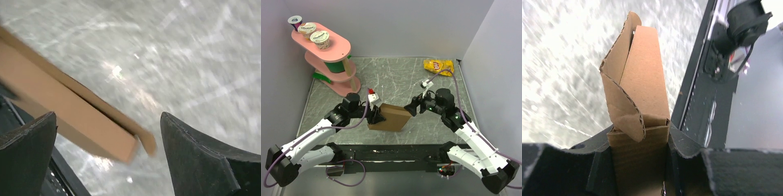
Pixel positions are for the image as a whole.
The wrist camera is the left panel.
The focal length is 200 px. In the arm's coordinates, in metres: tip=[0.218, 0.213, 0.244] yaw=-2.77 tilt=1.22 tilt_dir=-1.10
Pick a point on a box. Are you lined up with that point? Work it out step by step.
Box: pixel (55, 106)
Spot straight below the gripper: (129, 131)
Error right in the picture ≈ -0.065 m
Error up in the picture ≈ 0.020 m
Picture right, in the arm's axes = (cos(yaw), sin(yaw)) = (cos(-2.77), sin(-2.77)) = (-0.932, -0.363)
Picture up, in the arm's axes = (-sin(yaw), cos(yaw)) = (0.363, -0.932)
Move = error right × picture right + error up × picture up = -0.065 × (-0.932, -0.363) + 0.020 × (0.363, -0.932) = (0.068, 0.005) m
Target = tip + move = (0.218, 0.213) + (0.068, 0.005) = (0.286, 0.218) m
Length of the move = √(0.068² + 0.005²) = 0.068 m
Lined up (within 0.02 m)? 0.068 ≥ 0.02, so no
